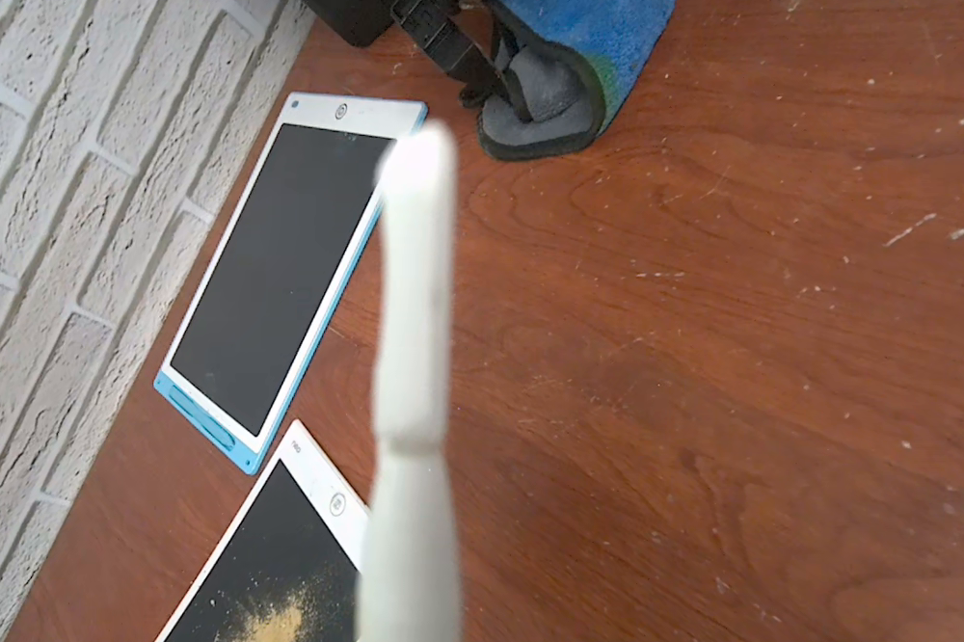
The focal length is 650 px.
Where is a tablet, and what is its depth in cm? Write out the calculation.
Location: (301, 224)
Edge pixels: (203, 431), (360, 98)
Size in the image = √((360 − 203)² + (431 − 98)²) = 368 px
Real size ≈ 28.1 cm
Distance = focal length × real size ÷ size in the image = 650 × 28.1 ÷ 368 = 49.6 cm
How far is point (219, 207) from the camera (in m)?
0.65
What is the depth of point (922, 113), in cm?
27.0
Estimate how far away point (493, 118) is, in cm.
41.1
